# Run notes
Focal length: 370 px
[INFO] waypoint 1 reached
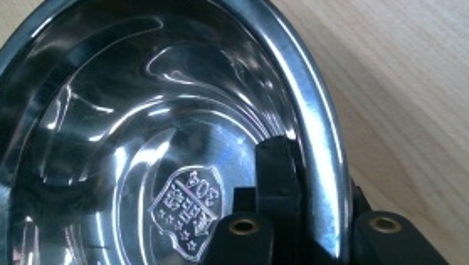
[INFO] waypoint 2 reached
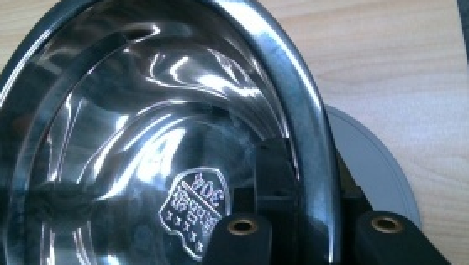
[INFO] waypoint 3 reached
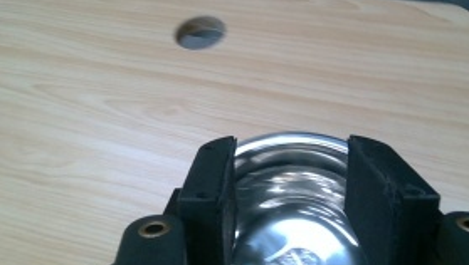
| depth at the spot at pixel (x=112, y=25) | 38.2 cm |
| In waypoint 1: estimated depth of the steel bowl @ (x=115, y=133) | 14.5 cm |
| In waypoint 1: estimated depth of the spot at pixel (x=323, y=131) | 7.2 cm |
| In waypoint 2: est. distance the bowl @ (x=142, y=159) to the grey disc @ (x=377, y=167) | 11.5 cm |
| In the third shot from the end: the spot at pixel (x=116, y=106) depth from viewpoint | 14.3 cm |
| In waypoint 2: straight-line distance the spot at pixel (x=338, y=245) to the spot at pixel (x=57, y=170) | 12.3 cm |
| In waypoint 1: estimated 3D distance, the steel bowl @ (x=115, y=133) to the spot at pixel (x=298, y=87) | 9.2 cm |
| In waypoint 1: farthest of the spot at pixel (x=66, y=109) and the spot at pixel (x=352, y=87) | the spot at pixel (x=66, y=109) |
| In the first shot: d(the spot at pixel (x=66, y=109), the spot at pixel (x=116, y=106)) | 1.9 cm |
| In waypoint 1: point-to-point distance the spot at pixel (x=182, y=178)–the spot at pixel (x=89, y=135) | 4.5 cm |
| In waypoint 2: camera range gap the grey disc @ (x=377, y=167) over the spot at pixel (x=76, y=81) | 3.8 cm |
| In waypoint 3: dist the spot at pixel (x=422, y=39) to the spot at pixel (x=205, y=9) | 21.3 cm |
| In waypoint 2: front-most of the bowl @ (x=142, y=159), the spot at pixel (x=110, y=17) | the spot at pixel (x=110, y=17) |
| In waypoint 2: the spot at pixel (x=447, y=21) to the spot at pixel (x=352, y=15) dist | 5.5 cm |
